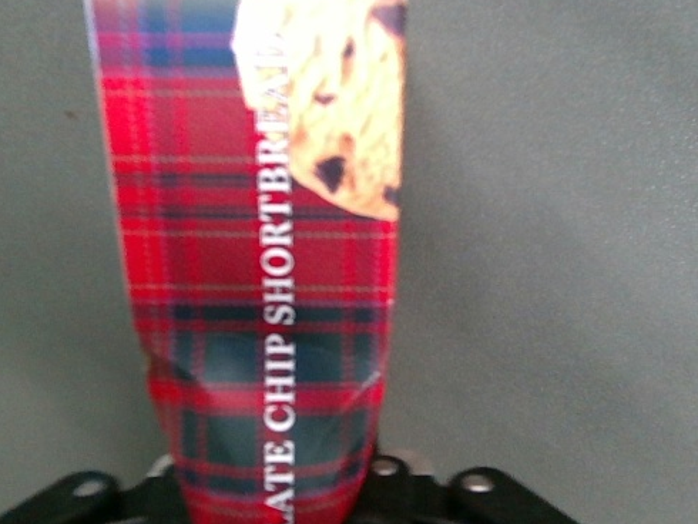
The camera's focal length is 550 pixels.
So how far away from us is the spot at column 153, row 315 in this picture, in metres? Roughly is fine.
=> about 0.08 m
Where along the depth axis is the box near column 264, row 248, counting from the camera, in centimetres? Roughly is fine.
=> about 8 cm
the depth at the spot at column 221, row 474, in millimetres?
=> about 86 mm
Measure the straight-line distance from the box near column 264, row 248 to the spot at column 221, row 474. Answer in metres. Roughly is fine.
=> about 0.04 m
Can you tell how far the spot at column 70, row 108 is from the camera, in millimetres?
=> about 146 mm
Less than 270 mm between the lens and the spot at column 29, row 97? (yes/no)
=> yes
